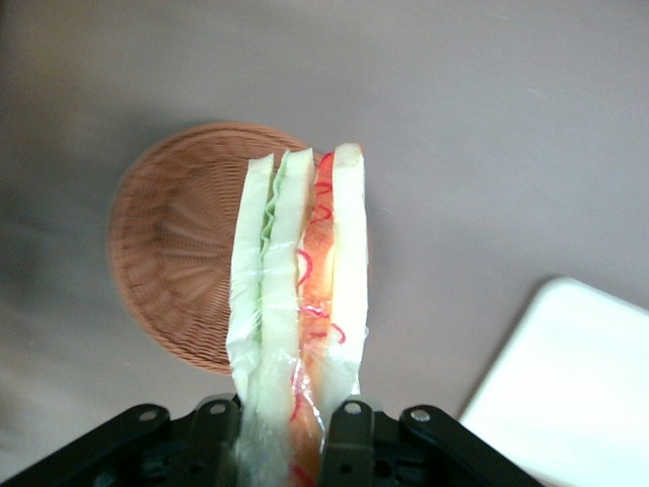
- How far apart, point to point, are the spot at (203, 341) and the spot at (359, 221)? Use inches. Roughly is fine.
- 16 inches
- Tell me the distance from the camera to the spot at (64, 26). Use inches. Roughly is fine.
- 17 inches
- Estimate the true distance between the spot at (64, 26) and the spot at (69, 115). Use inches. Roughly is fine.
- 4 inches
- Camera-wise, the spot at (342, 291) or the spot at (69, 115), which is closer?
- the spot at (342, 291)
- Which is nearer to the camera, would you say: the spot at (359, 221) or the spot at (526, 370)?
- the spot at (359, 221)
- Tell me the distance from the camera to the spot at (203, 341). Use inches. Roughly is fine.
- 19 inches
